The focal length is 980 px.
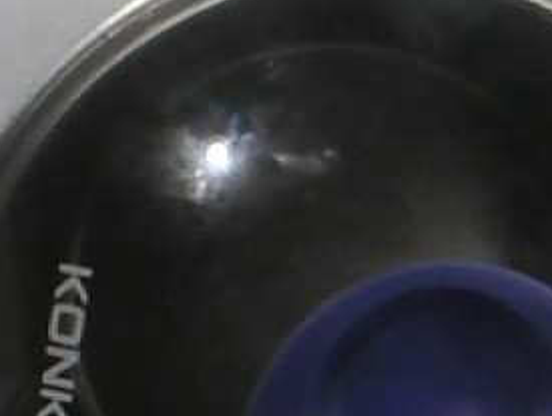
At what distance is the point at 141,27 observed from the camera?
178 mm

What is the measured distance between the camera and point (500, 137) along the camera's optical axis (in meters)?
0.263

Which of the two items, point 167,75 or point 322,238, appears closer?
point 167,75

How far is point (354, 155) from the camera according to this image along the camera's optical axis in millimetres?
267

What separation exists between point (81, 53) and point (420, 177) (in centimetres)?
11.7

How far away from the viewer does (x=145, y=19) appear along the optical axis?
0.586ft

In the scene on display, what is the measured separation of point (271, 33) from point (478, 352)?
8.1 cm

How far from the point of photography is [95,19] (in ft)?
0.882

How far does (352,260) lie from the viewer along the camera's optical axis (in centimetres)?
26.9

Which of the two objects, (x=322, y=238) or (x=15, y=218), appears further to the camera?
(x=322, y=238)

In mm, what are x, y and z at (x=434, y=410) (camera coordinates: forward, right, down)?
(143, 23, 30)

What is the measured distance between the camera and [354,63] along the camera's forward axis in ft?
0.867

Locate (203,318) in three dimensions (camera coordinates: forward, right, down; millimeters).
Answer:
(267, -19, 30)

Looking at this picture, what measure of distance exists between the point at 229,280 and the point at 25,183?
90 millimetres

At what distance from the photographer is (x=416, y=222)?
10.59 inches

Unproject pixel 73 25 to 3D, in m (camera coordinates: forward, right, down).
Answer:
(0.269, -0.054, -0.049)

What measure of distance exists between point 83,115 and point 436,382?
0.279 feet

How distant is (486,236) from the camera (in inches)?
10.63

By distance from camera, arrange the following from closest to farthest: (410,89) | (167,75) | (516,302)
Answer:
1. (516,302)
2. (167,75)
3. (410,89)

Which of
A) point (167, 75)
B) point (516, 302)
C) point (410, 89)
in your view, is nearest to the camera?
point (516, 302)

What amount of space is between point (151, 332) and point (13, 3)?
94 millimetres

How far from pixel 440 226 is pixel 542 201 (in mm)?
29
